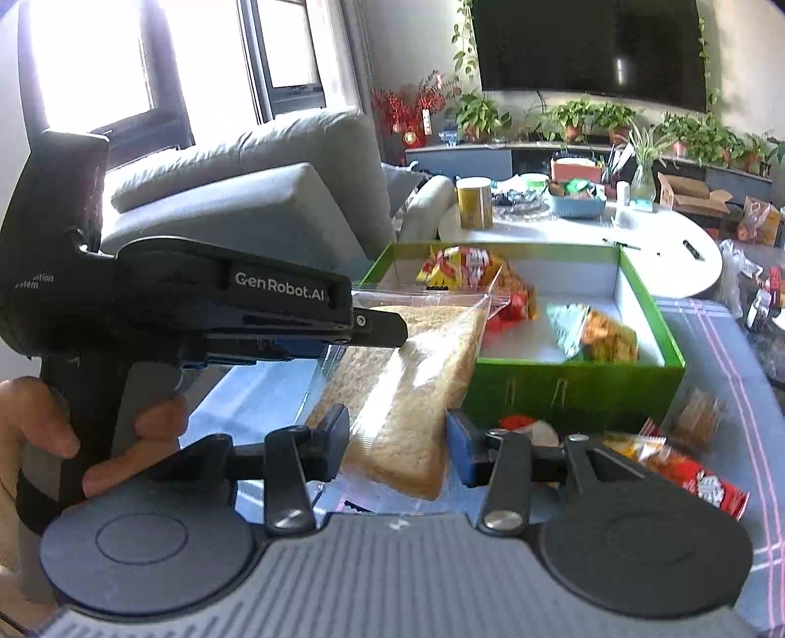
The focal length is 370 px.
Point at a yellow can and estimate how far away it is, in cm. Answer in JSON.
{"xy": [475, 201], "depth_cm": 75.3}
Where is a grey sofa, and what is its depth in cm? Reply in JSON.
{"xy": [255, 197], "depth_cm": 38.8}
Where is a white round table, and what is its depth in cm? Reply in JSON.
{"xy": [658, 241], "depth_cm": 63.9}
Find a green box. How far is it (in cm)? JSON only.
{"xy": [569, 388], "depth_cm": 20.6}
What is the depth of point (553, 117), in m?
1.678
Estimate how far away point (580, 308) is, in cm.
26.3
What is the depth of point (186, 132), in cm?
99.5
